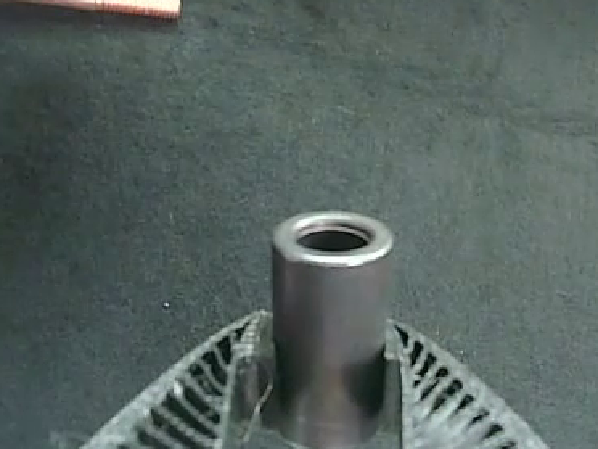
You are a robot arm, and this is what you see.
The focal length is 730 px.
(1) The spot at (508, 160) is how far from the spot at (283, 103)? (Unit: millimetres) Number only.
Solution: 95
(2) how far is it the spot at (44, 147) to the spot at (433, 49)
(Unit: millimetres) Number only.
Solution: 158
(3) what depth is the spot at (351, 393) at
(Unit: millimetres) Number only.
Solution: 129
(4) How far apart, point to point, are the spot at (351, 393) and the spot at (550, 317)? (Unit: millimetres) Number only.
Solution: 171
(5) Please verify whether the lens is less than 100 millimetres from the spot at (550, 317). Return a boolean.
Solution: False
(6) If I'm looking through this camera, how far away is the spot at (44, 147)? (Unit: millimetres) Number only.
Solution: 257
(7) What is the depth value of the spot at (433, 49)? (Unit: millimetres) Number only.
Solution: 304
